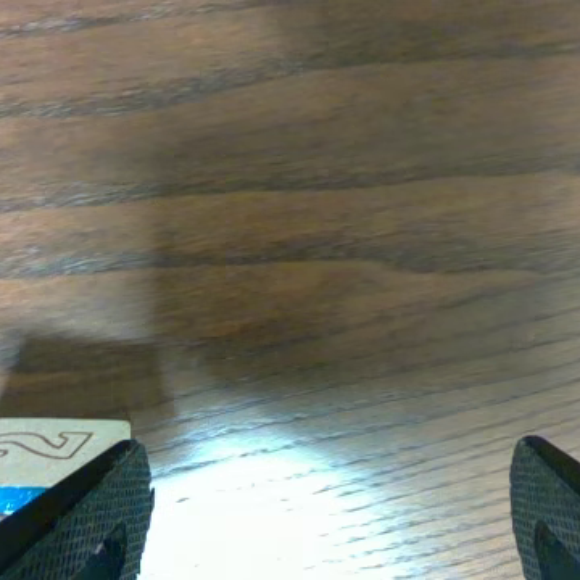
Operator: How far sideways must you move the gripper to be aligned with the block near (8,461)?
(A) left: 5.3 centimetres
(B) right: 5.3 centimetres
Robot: A
